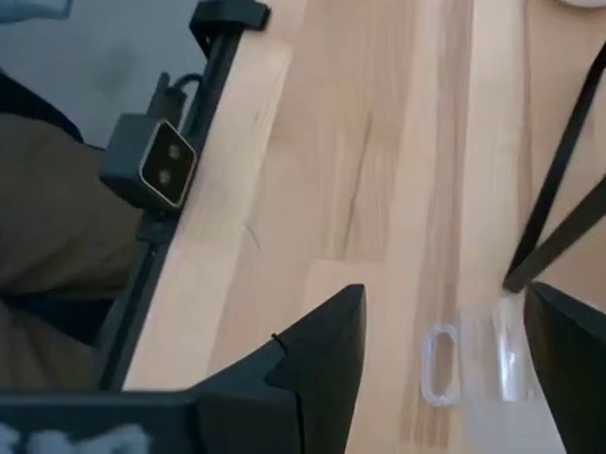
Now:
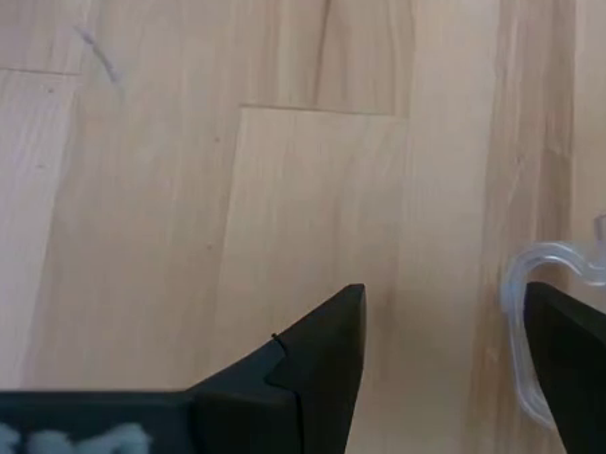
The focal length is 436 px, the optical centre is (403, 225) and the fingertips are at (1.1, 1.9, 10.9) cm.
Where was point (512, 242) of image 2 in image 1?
[428, 324]
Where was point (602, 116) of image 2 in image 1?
[472, 262]
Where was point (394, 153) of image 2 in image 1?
[377, 280]
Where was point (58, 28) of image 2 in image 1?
[234, 221]
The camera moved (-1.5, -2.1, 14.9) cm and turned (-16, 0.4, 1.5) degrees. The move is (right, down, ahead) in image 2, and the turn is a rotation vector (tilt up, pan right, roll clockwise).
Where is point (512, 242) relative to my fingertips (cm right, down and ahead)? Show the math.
Same point in image 1: (428, 324)
Lens distortion: small
Without the rotation = (428, 324) rotated by (16, -0.4, -1.5) degrees = (425, 200)
Shift in x = 425 − 512 = -87 px
Pixels from centre = 425 − 403 = 22 px
Depth = (focal length × move right − pixels from centre × move ahead) / shift = (436 × (-1.5) − 22 × 14.9) / (-87) = (-654 − 327.8) / (-87) = -981.8 / (-87) = 11.3 cm
Right of the camera = (x − centre x) × depth / focal length = (512 − 403) × 11.3 / 436 = 2.8 cm
Down from the camera = (y − centre y) × depth / focal length = (242 − 225) × 11.3 / 436 = 0.4 cm
From the fingertips = (right, down, depth) − fingertips = (2.8, 0.4, 11.3) − (1.1, 1.9, 10.9) = (1.7, -1.5, 0.4) cm
Would closing now pinch that exact spot? maybe
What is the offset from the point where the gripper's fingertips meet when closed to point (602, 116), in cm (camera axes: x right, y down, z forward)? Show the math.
Same point in image 1: (472, 262)
Lens distortion: small
Without the rotation = (472, 262) rotated by (16, -0.4, -1.5) degrees = (469, 137)
Shift in x = 469 − 602 = -133 px
Pixels from centre = 469 − 403 = 66 px
Depth = (focal length × move right − pixels from centre × move ahead) / shift = (436 × (-1.5) − 66 × 14.9) / (-133) = (-654 − 983.4) / (-133) = -1637.4 / (-133) = 12.3 cm
Right of the camera = (x − centre x) × depth / focal length = (602 − 403) × 12.3 / 436 = 5.6 cm
Down from the camera = (y − centre y) × depth / focal length = (116 − 225) × 12.3 / 436 = -3.1 cm
From the fingertips = (right, down, depth) − fingertips = (5.6, -3.1, 12.3) − (1.1, 1.9, 10.9) = (4.5, -5.0, 1.4) cm
Would closing now pinch that exact spot? no
